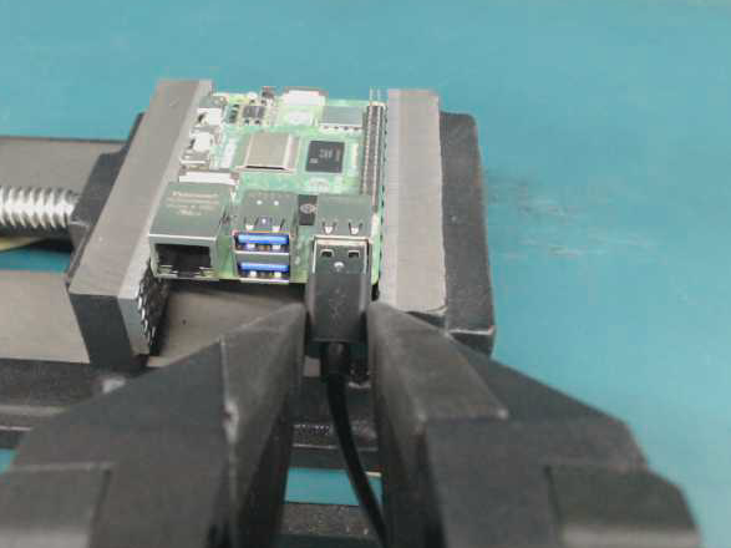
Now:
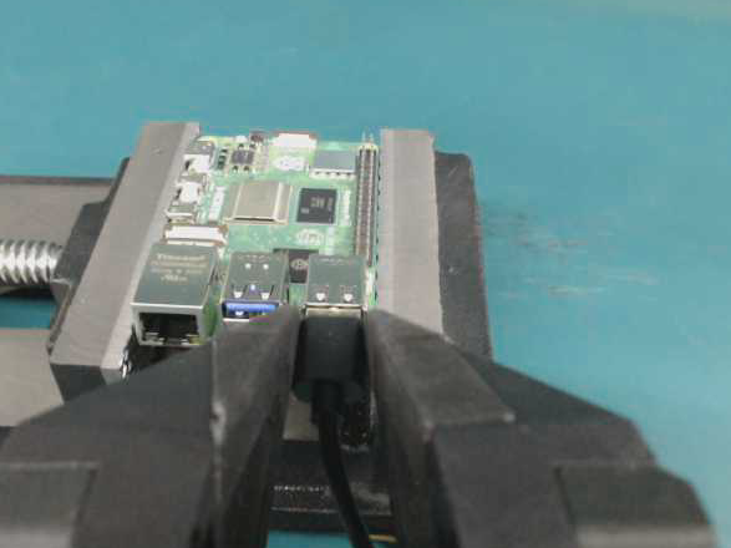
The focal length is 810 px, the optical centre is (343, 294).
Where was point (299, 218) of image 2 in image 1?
[308, 167]
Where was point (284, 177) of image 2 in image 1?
[294, 130]
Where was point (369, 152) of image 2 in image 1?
[376, 109]
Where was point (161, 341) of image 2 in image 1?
[175, 274]
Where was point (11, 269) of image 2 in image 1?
[30, 214]
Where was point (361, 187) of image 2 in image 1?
[368, 140]
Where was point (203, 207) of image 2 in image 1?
[216, 156]
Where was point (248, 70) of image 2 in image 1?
[258, 44]
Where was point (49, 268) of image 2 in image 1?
[66, 213]
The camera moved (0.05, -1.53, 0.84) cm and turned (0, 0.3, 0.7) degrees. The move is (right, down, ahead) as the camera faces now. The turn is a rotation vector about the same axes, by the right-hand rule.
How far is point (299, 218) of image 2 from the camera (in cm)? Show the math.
In image 1: (308, 167)
Lens distortion: small
With the camera's turn undone = (308, 167) rotated by (0, -0.3, -0.7) degrees = (302, 167)
Shift in y = 167 - 218 = -51 px
Pixels from centre = 167 - 294 = -127 px
Depth = (focal length · move down - pixels from centre · move ahead) / shift = (810 · (-1.53) - (-127) · 0.84) / (-51) = (-1239.3 - (-106.68)) / (-51) = -1132.62 / (-51) = 22.2 cm
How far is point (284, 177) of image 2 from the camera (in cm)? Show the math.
In image 1: (294, 130)
Lens distortion: small
With the camera's turn undone = (294, 130) rotated by (0, -0.3, -0.7) degrees = (288, 131)
Shift in y = 131 - 177 = -46 px
Pixels from centre = 131 - 294 = -163 px
Depth = (focal length · move down - pixels from centre · move ahead) / shift = (810 · (-1.53) - (-163) · 0.84) / (-46) = (-1239.3 - (-136.92)) / (-46) = -1102.38 / (-46) = 24.0 cm
